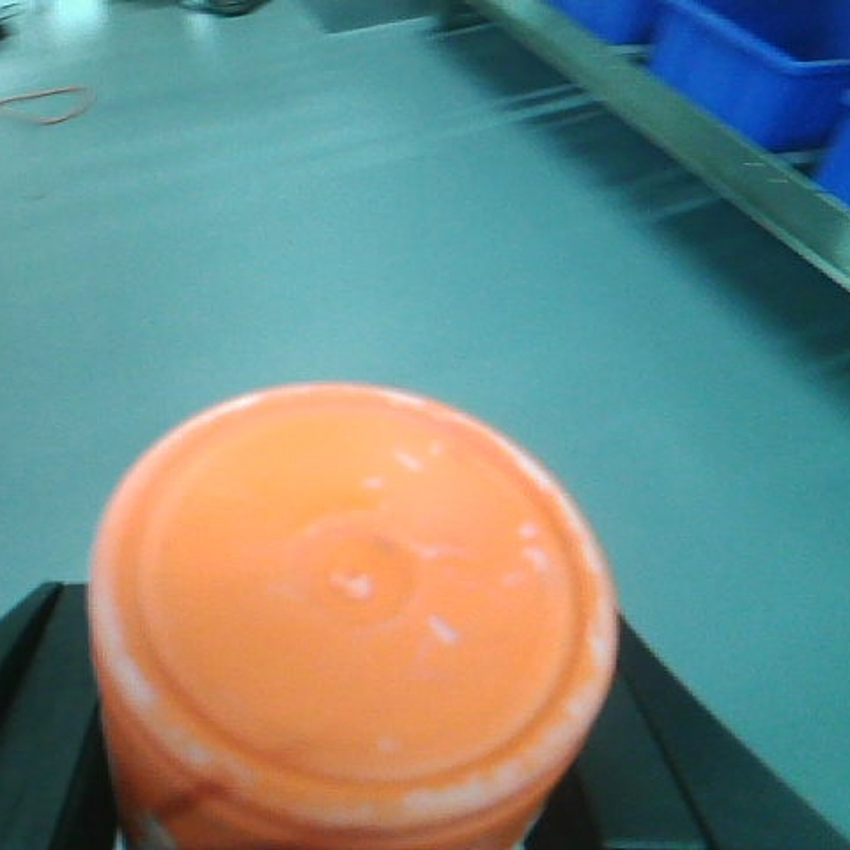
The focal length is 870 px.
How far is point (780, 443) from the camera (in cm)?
148.4
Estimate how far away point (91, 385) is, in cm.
168.7
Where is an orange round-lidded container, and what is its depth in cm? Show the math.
Position in the image: (353, 601)
Opposite edges: (91, 617), (615, 617)
Span in the image = 615 - 91 = 524 px
Physical span ~ 5.3 cm
Depth = focal length * physical span / span in the image = 870 * 5.3 / 524 = 8.8 cm
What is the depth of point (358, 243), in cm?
200.7
